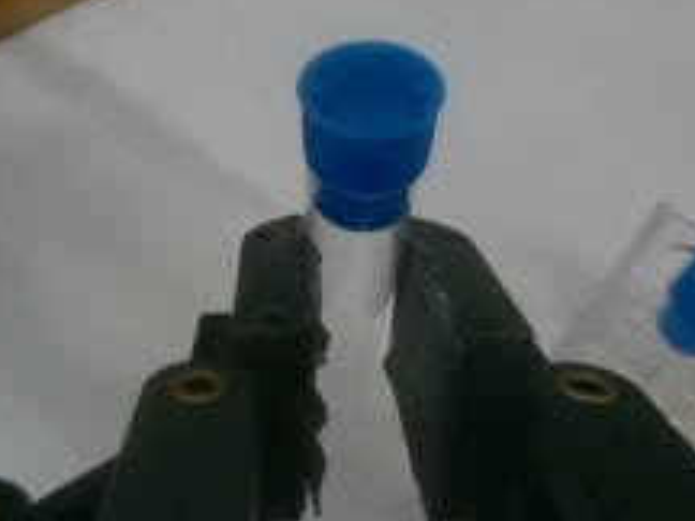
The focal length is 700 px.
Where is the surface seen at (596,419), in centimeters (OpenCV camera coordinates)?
(2.3, 1.5, 6.8)

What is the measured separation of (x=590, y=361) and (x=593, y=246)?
0.125 metres

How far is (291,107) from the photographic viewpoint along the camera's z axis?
31.7 centimetres

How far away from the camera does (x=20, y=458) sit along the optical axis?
209mm

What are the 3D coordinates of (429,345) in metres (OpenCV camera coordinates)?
(0.010, 0.010, 0.085)

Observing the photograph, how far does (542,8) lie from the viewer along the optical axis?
14.96 inches

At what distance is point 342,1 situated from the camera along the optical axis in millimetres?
370

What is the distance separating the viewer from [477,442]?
0.080 m

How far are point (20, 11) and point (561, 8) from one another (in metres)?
0.280

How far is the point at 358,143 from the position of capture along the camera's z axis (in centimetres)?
6.7

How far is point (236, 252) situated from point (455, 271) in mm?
185

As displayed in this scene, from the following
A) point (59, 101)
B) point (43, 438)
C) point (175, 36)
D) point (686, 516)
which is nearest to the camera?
point (686, 516)

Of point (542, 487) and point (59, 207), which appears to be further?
point (59, 207)

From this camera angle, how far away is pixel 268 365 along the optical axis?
76mm

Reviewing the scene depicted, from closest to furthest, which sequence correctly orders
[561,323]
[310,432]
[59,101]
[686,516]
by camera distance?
[686,516]
[310,432]
[561,323]
[59,101]

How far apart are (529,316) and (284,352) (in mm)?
199

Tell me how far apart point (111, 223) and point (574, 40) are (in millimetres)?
250

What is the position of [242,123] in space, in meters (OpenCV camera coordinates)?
(-0.047, -0.061, 0.308)

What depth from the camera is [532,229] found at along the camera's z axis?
286mm

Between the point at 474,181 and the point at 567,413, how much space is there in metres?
0.236

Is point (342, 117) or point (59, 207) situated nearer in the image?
point (342, 117)

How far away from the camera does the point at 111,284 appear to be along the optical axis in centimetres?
25.1

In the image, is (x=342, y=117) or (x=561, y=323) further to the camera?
(x=561, y=323)
